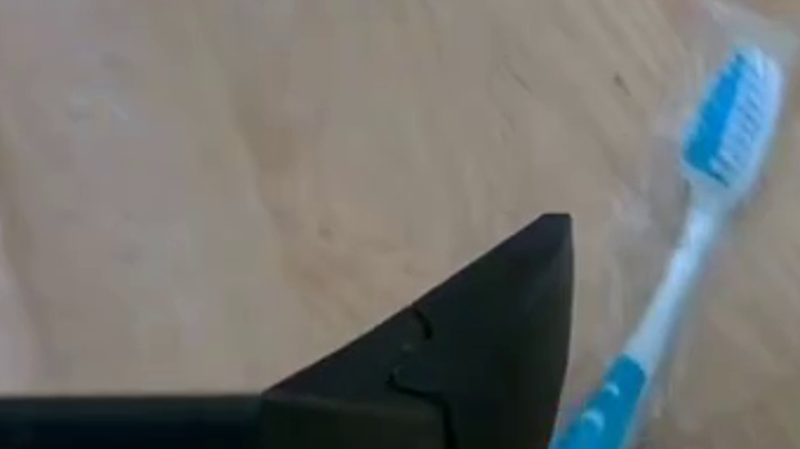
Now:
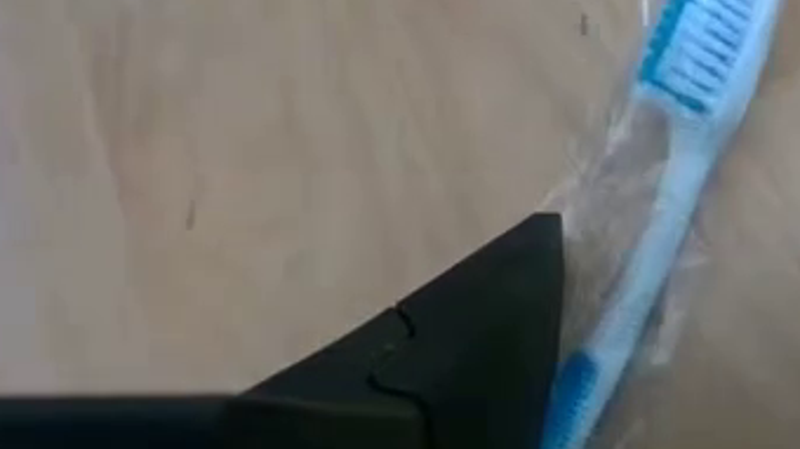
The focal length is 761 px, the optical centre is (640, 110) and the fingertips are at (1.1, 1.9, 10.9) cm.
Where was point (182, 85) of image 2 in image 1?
[310, 126]
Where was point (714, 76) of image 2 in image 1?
[737, 158]
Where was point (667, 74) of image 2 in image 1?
[705, 158]
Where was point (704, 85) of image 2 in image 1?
[730, 165]
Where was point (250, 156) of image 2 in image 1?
[370, 187]
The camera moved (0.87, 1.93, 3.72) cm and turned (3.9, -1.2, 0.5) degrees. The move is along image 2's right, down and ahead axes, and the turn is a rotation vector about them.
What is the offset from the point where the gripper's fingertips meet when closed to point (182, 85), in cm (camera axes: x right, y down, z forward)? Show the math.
Same point in image 1: (310, 126)
Lens distortion: small
Corrected for the turn = (310, 126) rotated by (-3.9, 1.2, -0.5) degrees = (328, 180)
Parallax in x = 328 − 182 = 146 px
Pixels from centre = 328 − 640 = -312 px
Depth = (focal length × move right − pixels from centre × move ahead) ÷ parallax = (761 × 0.87 − (-312) × 3.72) ÷ 146 = (662.07 − (-1160.64)) ÷ 146 = 1822.71 ÷ 146 = 12.5 cm
Right of the camera = (x − centre x) × depth ÷ focal length = (182 − 640) × 12.5 ÷ 761 = -7.5 cm
Down from the camera = (y − centre y) × depth ÷ focal length = (85 − 110) × 12.5 ÷ 761 = -0.4 cm
From the fingertips = (right, down, depth) − fingertips = (-7.5, -0.4, 12.5) − (1.1, 1.9, 10.9) = (-8.6, -2.3, 1.6) cm
Is that point where the fingertips would close? no
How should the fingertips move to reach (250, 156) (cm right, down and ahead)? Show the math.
Same point in image 1: (370, 187)
Lens distortion: small
Corrected for the turn = (370, 187) rotated by (-3.9, 1.2, -0.5) degrees = (386, 241)
Parallax in x = 386 − 250 = 136 px
Pixels from centre = 386 − 640 = -254 px
Depth = (focal length × move right − pixels from centre × move ahead) ÷ parallax = (761 × 0.87 − (-254) × 3.72) ÷ 136 = (662.07 − (-944.88)) ÷ 136 = 1606.95 ÷ 136 = 11.8 cm
Right of the camera = (x − centre x) × depth ÷ focal length = (250 − 640) × 11.8 ÷ 761 = -6.0 cm
Down from the camera = (y − centre y) × depth ÷ focal length = (156 − 110) × 11.8 ÷ 761 = 0.7 cm
From the fingertips = (right, down, depth) − fingertips = (-6.0, 0.7, 11.8) − (1.1, 1.9, 10.9) = (-7.1, -1.2, 0.9) cm
Is that point where the fingertips would close? no
